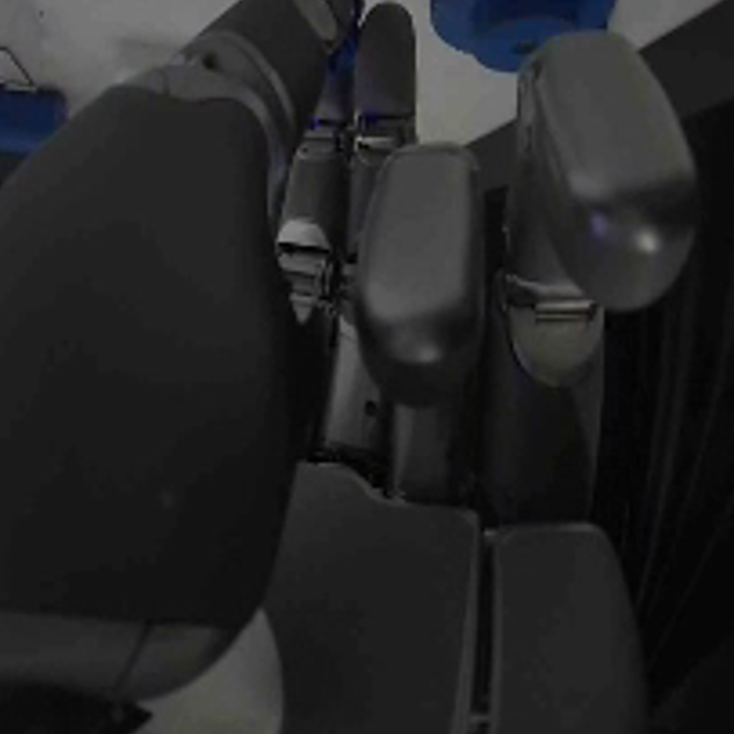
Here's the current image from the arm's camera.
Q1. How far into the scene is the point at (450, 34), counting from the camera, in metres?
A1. 0.147m

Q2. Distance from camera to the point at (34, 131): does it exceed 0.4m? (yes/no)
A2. No

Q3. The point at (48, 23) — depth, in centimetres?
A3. 15.6cm

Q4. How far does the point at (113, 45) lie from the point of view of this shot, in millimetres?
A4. 177mm

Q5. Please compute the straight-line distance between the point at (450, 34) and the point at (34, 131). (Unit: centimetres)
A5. 23.0cm

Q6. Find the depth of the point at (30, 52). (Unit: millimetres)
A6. 155mm

